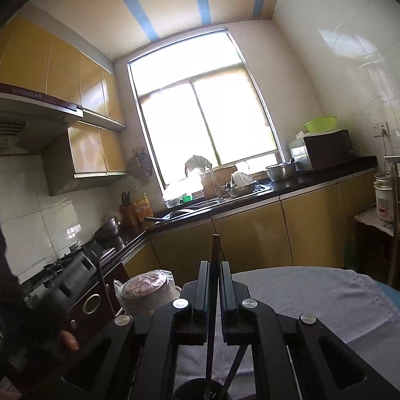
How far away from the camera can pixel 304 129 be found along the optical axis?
137.8 centimetres

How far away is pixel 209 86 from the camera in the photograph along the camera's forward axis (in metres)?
1.61

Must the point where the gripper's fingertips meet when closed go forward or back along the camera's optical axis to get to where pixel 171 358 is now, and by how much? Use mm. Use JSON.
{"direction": "back", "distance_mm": 76}

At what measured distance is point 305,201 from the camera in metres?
1.02

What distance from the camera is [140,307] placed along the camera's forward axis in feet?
1.26

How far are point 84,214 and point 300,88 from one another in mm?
2264

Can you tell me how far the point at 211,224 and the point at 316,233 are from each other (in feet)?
2.25

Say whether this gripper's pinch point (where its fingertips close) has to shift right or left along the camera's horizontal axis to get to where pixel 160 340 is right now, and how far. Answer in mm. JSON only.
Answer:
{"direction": "left", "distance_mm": 25}

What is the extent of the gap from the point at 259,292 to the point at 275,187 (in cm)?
85.5

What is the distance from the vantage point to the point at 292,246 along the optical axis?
106.0 cm

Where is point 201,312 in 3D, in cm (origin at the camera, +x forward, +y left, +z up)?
(7.4, 0.0, -5.0)

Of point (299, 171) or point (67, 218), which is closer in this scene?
point (67, 218)

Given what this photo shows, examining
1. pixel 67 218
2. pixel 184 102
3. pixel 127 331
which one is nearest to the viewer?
pixel 127 331

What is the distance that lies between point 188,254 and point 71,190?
1.03 metres

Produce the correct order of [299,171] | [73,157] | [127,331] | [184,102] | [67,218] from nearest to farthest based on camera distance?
1. [127,331]
2. [73,157]
3. [67,218]
4. [299,171]
5. [184,102]

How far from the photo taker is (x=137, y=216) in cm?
167.6

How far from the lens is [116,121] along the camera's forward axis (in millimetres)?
1470

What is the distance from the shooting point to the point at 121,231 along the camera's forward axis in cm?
150.1

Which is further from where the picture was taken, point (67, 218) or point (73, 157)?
point (67, 218)

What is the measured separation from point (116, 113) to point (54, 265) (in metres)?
1.37

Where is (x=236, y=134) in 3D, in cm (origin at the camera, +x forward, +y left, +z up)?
(164.3, -33.1, 60.5)

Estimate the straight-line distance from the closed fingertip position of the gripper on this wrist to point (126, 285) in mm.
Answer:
424

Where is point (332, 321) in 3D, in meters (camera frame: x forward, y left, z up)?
(0.266, -0.279, -0.252)

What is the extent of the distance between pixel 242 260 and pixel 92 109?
4.935 ft

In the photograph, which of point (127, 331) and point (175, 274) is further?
point (175, 274)

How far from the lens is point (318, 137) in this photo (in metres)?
1.11

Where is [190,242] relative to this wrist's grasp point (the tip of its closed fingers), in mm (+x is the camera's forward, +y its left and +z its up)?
(1018, 72, -211)
